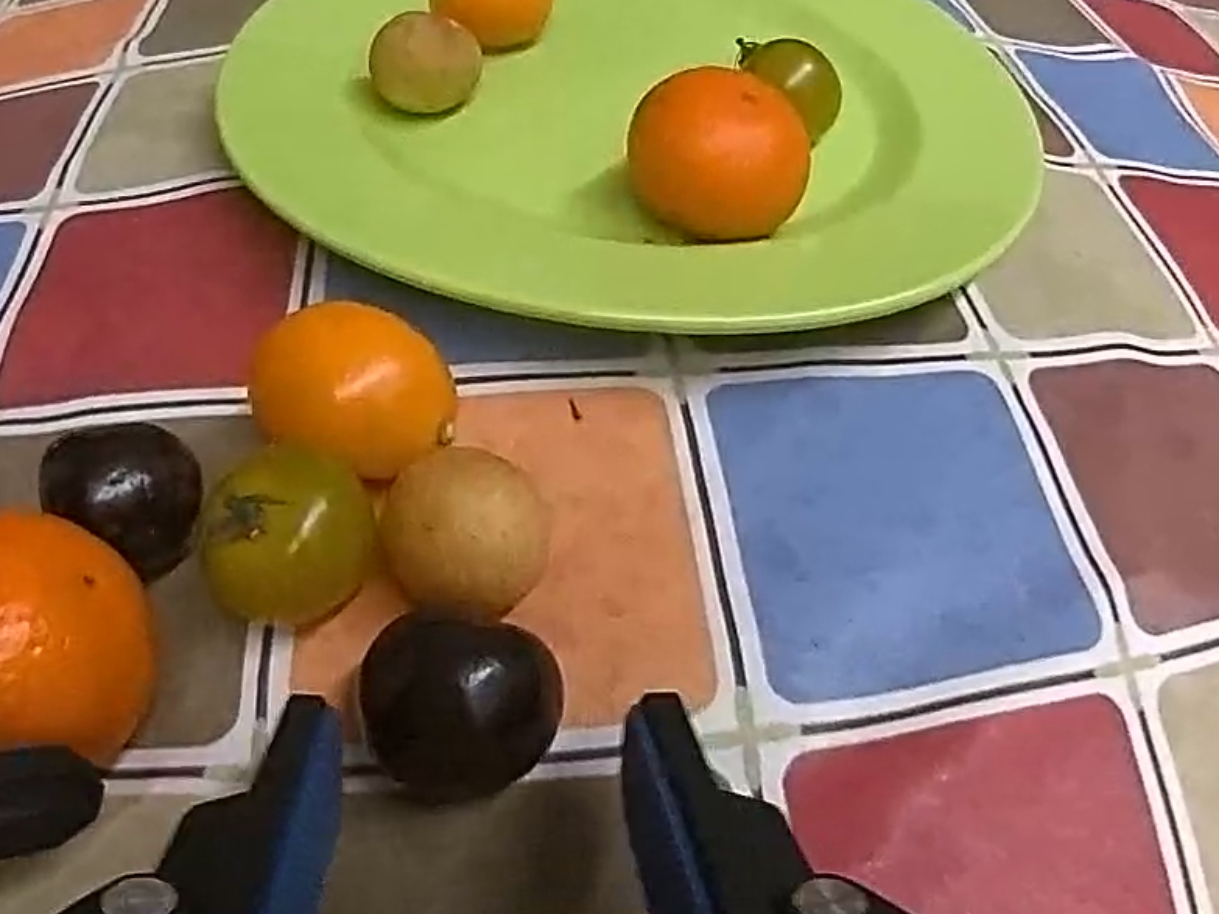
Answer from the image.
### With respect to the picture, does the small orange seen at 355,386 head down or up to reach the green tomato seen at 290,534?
Down

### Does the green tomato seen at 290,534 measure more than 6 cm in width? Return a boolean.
False

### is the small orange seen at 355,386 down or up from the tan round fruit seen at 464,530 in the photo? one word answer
Up

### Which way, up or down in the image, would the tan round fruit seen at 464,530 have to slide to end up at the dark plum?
Down

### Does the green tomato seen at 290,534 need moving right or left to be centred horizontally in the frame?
Right

